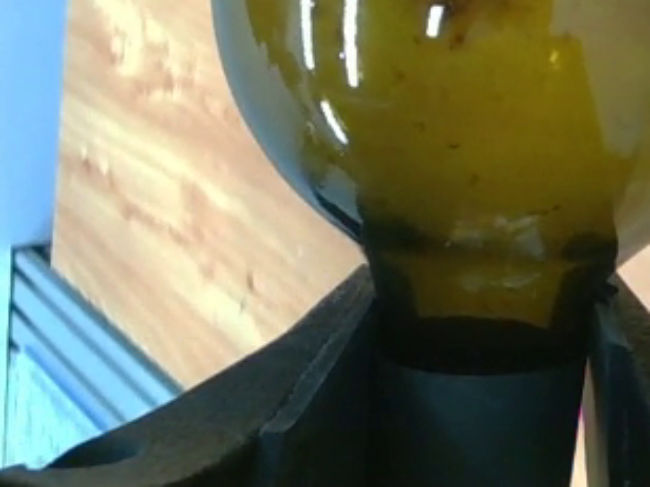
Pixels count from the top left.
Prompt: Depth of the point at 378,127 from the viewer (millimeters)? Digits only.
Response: 105

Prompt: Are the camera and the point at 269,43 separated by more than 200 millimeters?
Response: No.

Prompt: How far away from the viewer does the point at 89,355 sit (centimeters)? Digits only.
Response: 62.2

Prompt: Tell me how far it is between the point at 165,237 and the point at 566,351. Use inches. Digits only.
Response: 16.8

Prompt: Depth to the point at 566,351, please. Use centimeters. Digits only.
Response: 12.1

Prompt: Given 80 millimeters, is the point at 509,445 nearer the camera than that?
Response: No.

